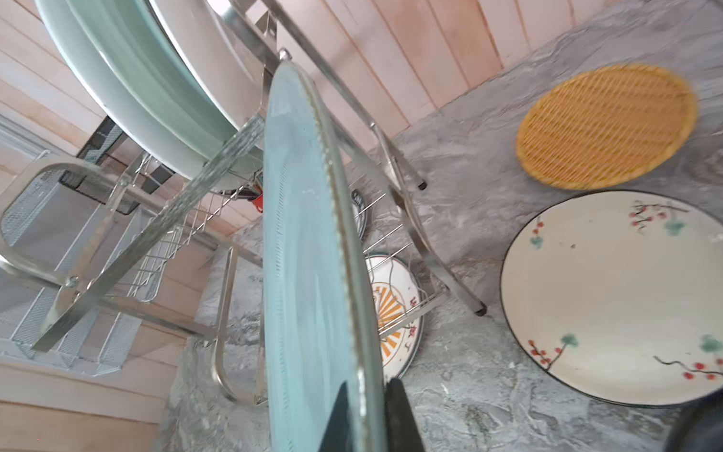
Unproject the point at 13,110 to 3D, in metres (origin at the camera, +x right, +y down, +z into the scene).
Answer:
(-0.751, -0.236, 0.704)

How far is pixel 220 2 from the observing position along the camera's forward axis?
8.17 inches

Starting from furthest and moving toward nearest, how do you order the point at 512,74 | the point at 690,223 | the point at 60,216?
the point at 60,216 → the point at 512,74 → the point at 690,223

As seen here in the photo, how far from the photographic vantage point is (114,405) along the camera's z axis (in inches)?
28.74

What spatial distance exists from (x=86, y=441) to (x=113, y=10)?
0.839 metres

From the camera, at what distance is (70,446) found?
0.661m

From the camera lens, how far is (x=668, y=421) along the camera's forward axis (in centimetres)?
25.6

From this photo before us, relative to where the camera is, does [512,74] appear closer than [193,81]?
No

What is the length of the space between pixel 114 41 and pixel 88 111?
705 millimetres

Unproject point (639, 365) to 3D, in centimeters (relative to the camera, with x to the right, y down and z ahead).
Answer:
(23.9, 11.1, 27.4)

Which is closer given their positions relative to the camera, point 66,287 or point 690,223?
point 690,223

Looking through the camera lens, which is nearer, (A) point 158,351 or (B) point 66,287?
(B) point 66,287

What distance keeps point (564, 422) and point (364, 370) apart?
12.74 inches

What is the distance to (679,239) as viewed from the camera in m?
0.291

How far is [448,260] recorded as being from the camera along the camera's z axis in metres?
0.451

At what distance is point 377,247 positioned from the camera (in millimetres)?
549

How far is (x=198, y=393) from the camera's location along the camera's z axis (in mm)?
685

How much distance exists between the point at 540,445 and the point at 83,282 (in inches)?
19.02

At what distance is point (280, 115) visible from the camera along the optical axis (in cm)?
15.2

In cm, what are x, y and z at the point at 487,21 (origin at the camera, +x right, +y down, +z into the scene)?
(21.4, -32.5, 52.9)

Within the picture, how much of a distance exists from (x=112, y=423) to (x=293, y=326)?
32.21 inches

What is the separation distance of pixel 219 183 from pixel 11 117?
818mm

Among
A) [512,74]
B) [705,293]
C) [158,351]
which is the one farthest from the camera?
[158,351]
